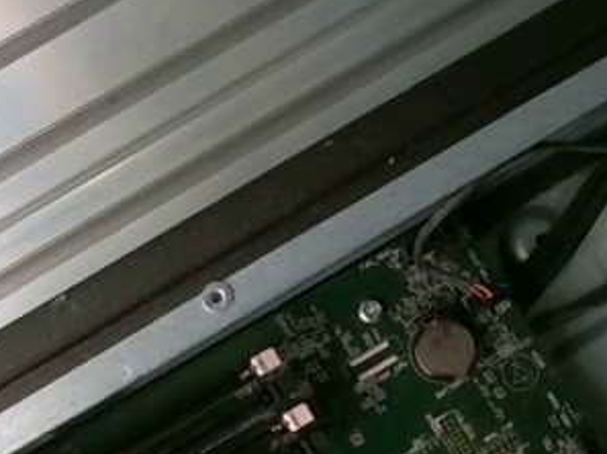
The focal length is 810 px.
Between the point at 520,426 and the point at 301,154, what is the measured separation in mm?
177

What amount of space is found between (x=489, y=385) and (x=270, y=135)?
116mm

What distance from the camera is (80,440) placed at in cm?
26.9

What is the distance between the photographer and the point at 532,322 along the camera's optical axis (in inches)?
11.74

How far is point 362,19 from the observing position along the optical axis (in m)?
0.30

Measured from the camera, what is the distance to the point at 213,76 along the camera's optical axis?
0.30 meters

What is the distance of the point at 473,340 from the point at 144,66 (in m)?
0.15

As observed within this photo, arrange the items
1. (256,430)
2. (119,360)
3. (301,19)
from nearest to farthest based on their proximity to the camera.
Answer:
1. (119,360)
2. (256,430)
3. (301,19)

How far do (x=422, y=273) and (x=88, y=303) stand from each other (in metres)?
0.17

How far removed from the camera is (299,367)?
10.87 inches

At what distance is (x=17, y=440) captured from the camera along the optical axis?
0.13 meters

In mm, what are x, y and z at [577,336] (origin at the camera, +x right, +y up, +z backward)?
(99, -40, -296)

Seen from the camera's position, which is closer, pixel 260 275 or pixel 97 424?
pixel 260 275

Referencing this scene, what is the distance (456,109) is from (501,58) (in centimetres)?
1.2

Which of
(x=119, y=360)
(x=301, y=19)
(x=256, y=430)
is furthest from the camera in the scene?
(x=301, y=19)

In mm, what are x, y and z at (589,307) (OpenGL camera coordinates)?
(103, -30, -298)

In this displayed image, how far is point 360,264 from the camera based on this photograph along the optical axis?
28.2cm

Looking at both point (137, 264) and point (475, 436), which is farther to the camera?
point (475, 436)

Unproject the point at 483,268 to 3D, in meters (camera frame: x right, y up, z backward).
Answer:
(0.062, -0.015, -0.284)

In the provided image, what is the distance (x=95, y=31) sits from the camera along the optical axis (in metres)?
0.30

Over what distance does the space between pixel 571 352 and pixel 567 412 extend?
0.087 feet

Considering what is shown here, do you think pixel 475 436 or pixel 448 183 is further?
pixel 475 436

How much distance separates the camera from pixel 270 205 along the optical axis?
133 mm
